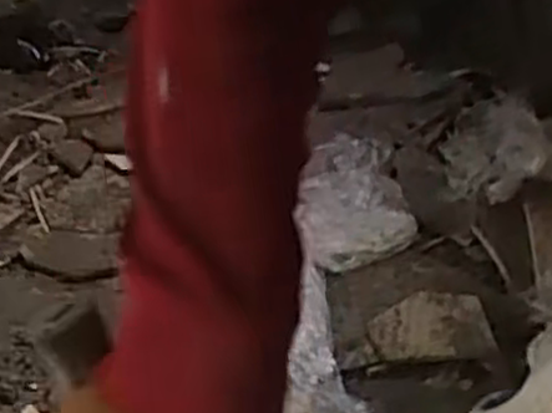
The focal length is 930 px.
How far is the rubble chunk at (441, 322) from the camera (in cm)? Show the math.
Edges: (367, 330), (490, 325)
Physical size ≈ 10.3 cm
Size in pixels = sqrt((490 - 367)^2 + (330 - 325)^2) = 123 px
Depth = focal length * physical size / size in pixels = 930 * 10.3 / 123 = 77.9 cm
